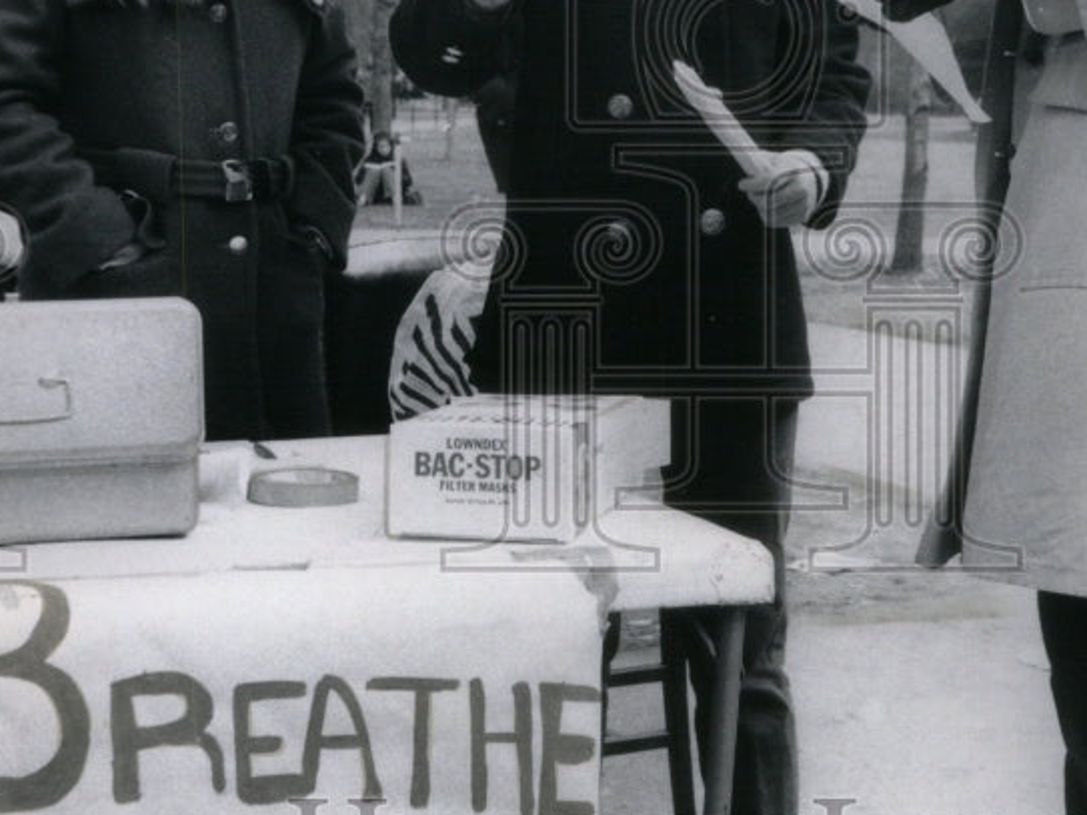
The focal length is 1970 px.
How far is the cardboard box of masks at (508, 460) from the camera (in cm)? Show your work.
Edges: (384, 465), (664, 465)
Physical span: about 34.9 cm
Span in the image = 664 - 384 = 280 px
Distance from the camera = focal length * physical span / span in the image = 1970 * 34.9 / 280 = 245.5 cm
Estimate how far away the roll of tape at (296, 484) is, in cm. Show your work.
Edges: (246, 486), (359, 486)
Physical span: about 14.5 cm
Span in the image = 359 - 246 = 113 px
Distance from the camera = focal length * physical span / span in the image = 1970 * 14.5 / 113 = 252.8 cm
